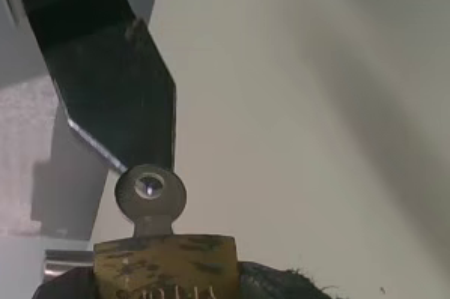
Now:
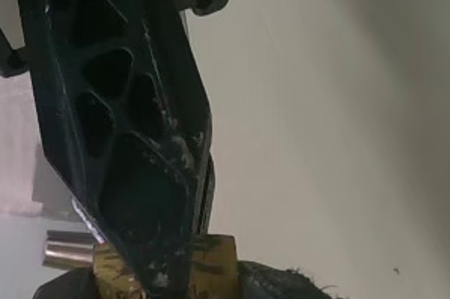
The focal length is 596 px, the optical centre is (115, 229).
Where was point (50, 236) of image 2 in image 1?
[48, 255]
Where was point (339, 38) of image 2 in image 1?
[322, 60]
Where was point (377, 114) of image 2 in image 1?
[359, 135]
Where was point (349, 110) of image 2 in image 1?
[334, 131]
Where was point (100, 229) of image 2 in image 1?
moved
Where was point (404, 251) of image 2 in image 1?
[389, 271]
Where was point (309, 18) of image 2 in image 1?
[292, 40]
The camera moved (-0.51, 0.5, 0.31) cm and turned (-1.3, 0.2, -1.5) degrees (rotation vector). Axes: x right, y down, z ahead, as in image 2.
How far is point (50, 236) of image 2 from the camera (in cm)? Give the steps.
In image 1: (48, 255)
Lens distortion: small
Without the rotation = (48, 255) rotated by (1.3, -0.2, 1.5) degrees = (45, 240)
Shift in x = 45 - 50 = -5 px, too small to triangulate
Depth by eye: about 62.9 cm
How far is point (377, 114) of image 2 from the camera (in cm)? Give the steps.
In image 1: (359, 135)
Lens distortion: small
Without the rotation = (359, 135) rotated by (1.3, -0.2, 1.5) degrees = (360, 128)
Shift in x = 360 - 377 = -17 px
Pixels from centre = 360 - 115 = 245 px
Depth = (focal length * move right - pixels from centre * move ahead) / shift = (596 * (-0.51) - 245 * 0.31) / (-17) = (-303.96 - 75.95) / (-17) = -379.91 / (-17) = 22.3 cm
